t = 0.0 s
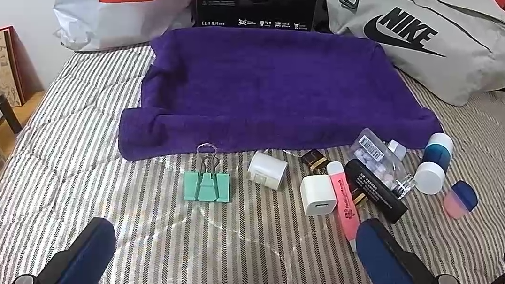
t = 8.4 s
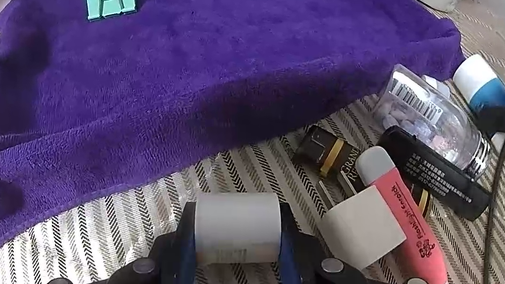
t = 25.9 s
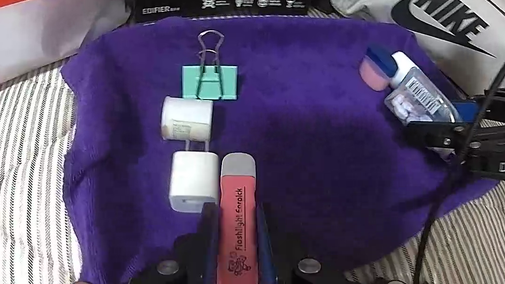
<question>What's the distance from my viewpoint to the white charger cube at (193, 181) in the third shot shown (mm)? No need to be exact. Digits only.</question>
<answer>154</answer>
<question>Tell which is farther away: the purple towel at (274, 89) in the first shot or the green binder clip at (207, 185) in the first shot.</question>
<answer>purple towel</answer>
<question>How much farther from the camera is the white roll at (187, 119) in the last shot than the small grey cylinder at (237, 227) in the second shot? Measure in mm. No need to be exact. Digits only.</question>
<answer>82</answer>
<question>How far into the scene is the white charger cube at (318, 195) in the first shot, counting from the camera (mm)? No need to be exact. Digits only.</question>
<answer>237</answer>
